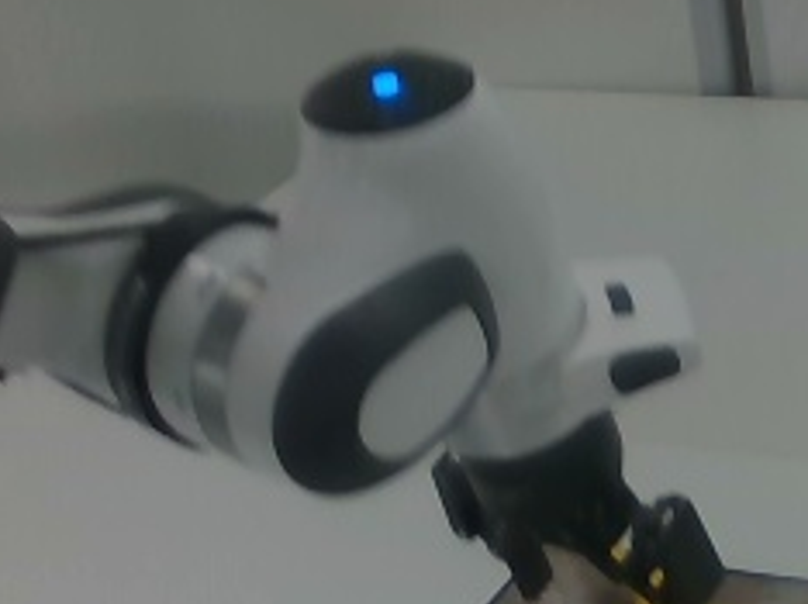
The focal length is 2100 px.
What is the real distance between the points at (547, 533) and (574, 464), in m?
0.080
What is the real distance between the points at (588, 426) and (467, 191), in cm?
15.3
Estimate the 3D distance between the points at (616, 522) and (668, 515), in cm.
2.7
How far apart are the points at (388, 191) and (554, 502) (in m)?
0.200
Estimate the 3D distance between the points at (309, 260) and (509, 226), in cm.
8.9
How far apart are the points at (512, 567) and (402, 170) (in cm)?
30.9
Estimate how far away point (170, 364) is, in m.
0.816
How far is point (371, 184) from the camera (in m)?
0.800
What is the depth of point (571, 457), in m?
0.944
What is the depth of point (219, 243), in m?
0.822
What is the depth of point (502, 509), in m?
0.965
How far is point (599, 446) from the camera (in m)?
0.955
